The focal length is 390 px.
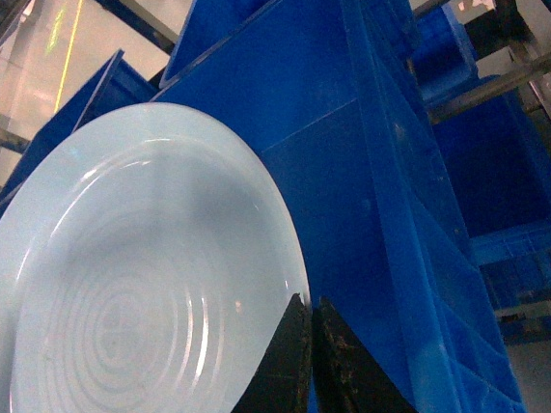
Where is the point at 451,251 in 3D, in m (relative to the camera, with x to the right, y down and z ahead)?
(0.098, 0.025, 0.214)

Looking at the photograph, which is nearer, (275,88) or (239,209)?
(239,209)

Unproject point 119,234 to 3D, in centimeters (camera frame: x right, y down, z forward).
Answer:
(-7.0, 1.2, 17.3)

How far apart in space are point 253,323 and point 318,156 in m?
0.38

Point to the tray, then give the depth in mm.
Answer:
(142,287), 162 mm

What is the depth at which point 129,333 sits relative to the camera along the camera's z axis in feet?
0.51

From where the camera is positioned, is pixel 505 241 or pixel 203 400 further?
pixel 505 241

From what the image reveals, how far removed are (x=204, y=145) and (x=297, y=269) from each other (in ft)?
0.22

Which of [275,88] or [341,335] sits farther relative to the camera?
[275,88]

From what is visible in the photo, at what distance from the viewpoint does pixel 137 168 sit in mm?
173

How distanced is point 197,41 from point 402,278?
0.63m

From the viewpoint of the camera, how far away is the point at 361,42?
26.6cm

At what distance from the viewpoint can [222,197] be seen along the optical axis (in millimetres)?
146

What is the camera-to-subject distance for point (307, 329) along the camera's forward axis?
0.08 m

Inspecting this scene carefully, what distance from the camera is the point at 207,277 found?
14.6cm

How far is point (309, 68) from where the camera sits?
46.4 cm

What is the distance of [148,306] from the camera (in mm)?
157
